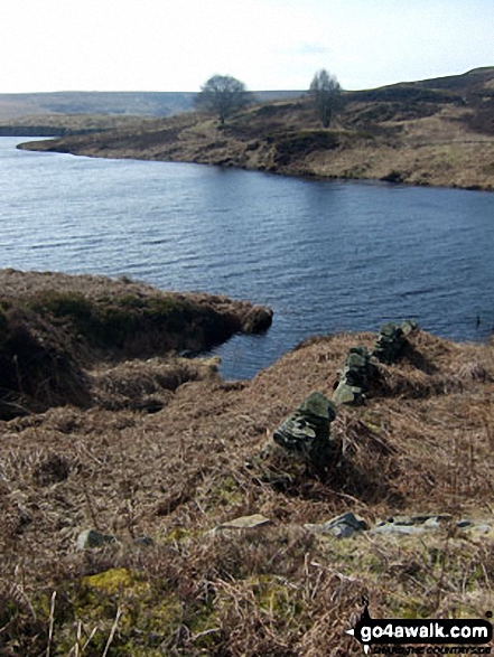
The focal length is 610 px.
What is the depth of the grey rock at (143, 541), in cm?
651.2
